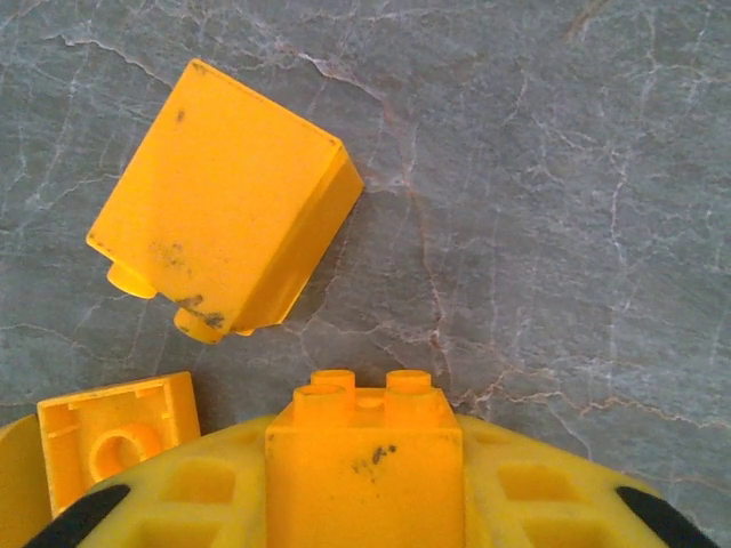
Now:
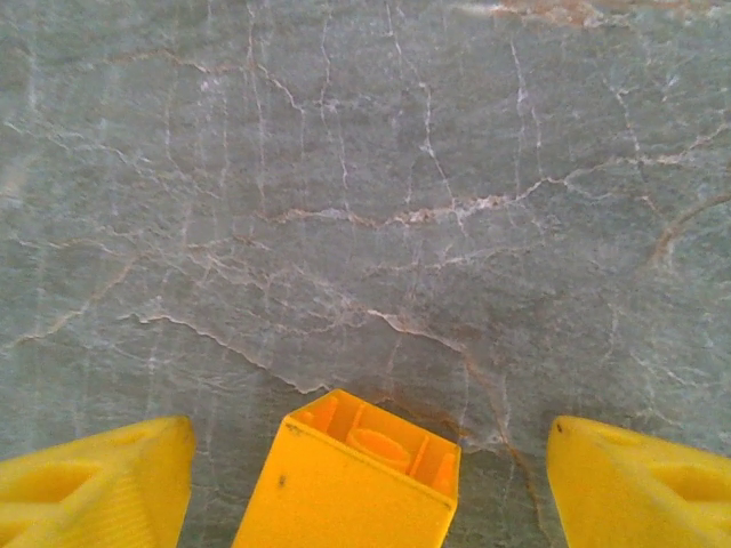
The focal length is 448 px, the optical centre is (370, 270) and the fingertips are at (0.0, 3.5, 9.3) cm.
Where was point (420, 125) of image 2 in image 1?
out of view
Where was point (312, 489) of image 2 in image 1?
[209, 121]
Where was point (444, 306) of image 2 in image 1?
[372, 57]
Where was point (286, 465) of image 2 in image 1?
[186, 101]
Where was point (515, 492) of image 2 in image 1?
[407, 230]
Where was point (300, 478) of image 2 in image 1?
[199, 113]
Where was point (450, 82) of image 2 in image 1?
out of view
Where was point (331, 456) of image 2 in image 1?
[232, 93]
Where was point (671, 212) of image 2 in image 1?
out of view
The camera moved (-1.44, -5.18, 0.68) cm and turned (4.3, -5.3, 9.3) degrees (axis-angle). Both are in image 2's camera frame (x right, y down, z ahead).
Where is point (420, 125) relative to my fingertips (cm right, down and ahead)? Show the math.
Same point in image 1: out of view, so can't triangulate
Depth ≈ 10.9 cm
Right of the camera = (x - centre x) × depth / focal length = (420 - 370) × 10.9 / 448 = 1.2 cm
Down from the camera = (y - centre y) × depth / focal length = (125 - 270) × 10.9 / 448 = -3.5 cm
From the fingertips = (right, down, depth) - fingertips = (1.2, -3.5, 10.9) - (0.0, 3.5, 9.3) = (1.2, -7.0, 1.6) cm
Between the fingers? no
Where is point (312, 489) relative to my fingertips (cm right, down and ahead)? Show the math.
Same point in image 1: (209, 121)
Lens distortion: small
Corrected for the turn = (209, 121) rotated by (-4.3, 5.3, -9.3) degrees = (239, 184)
Disparity in y = 184 - 489 = -305 px
Pixels from centre = 184 - 270 = -86 px
Depth = (focal length × move down - pixels from centre × move ahead) / disparity = (448 × (-5.18) - (-86) × 0.68) / (-305) = (-2320.64 - (-58.48)) / (-305) = -2262.16 / (-305) = 7.4 cm
Right of the camera = (x - centre x) × depth / focal length = (312 - 370) × 7.4 / 448 = -1.0 cm
Down from the camera = (y - centre y) × depth / focal length = (489 - 270) × 7.4 / 448 = 3.6 cm
From the fingertips = (right, down, depth) - fingertips = (-1.0, 3.6, 7.4) - (0.0, 3.5, 9.3) = (-1.0, 0.1, -1.9) cm
Between the fingers? yes
